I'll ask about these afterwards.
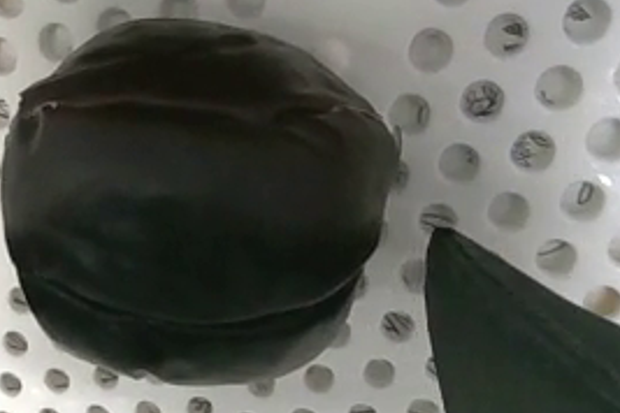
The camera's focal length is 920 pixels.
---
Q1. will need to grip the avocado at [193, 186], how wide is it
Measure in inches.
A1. Approx. 2.1 inches

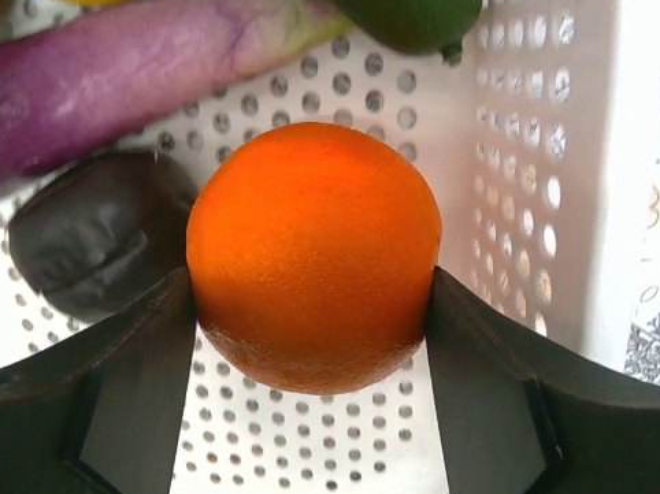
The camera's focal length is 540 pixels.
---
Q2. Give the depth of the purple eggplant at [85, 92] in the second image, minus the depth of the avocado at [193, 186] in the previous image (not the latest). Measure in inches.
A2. 1.4 inches

